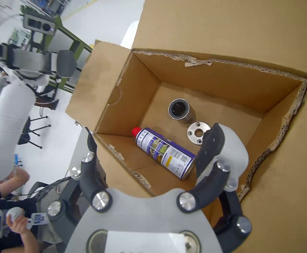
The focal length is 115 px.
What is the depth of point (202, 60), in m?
0.17
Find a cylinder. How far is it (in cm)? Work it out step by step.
Location: (179, 112)
Opposite edges: (177, 120), (187, 102)
Size in the image = sqrt((187 - 177)**2 + (120 - 102)**2) = 21 px
True size ~ 4.7 cm
Depth = focal length * true size / size in the image = 115 * 4.7 / 21 = 25.7 cm
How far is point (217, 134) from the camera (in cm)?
8.2
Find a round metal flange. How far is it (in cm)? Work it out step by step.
Location: (198, 132)
Opposite edges: (191, 142), (202, 122)
Size in the image = sqrt((202 - 191)**2 + (142 - 122)**2) = 23 px
True size ~ 5.6 cm
Depth = focal length * true size / size in the image = 115 * 5.6 / 23 = 28.0 cm
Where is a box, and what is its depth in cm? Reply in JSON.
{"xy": [216, 79], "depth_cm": 20.4}
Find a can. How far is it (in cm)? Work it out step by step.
Location: (165, 153)
Opposite edges: (135, 135), (191, 169)
Size in the image = sqrt((191 - 135)**2 + (169 - 135)**2) = 66 px
True size ~ 16.9 cm
Depth = focal length * true size / size in the image = 115 * 16.9 / 66 = 29.4 cm
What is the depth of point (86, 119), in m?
0.30
